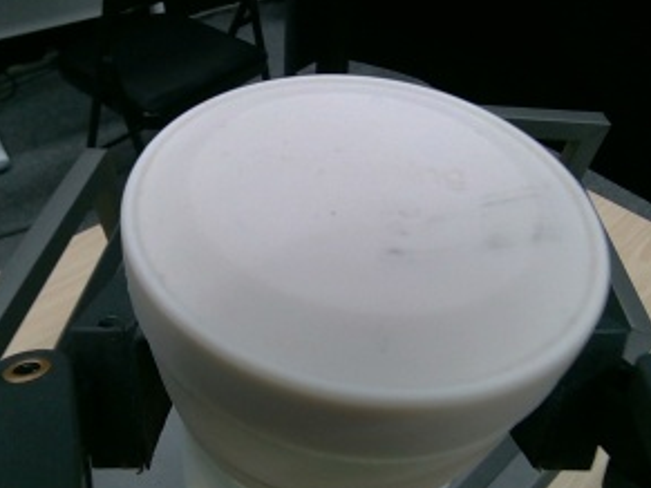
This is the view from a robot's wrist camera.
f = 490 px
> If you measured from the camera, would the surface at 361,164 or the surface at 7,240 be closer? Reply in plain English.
The surface at 361,164 is nearer the lens.
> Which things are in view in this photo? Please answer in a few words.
White lidded container, gripper, black chair, metal frame
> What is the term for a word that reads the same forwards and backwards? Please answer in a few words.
It is a palindrome
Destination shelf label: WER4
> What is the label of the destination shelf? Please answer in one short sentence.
The destination shelf label is WER4.
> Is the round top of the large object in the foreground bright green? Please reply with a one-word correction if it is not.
White
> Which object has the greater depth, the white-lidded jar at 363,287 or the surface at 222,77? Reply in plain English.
The surface at 222,77 is further away.
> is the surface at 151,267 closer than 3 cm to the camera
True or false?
false
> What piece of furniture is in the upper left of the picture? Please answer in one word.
Chair
